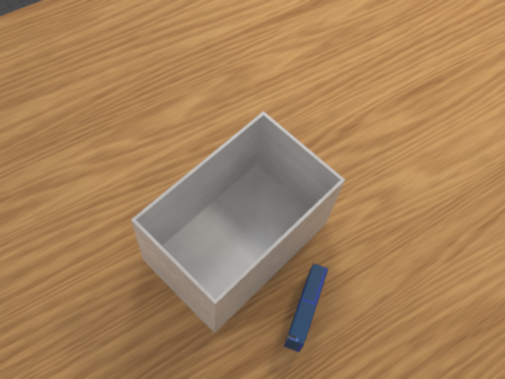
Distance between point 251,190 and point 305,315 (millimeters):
114
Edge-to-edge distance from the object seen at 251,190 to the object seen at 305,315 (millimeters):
17
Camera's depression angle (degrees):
62
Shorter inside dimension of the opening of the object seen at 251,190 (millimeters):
73
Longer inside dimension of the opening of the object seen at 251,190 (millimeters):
118
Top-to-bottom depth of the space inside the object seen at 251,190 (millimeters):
71
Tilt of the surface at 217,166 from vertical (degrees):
0
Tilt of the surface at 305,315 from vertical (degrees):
90
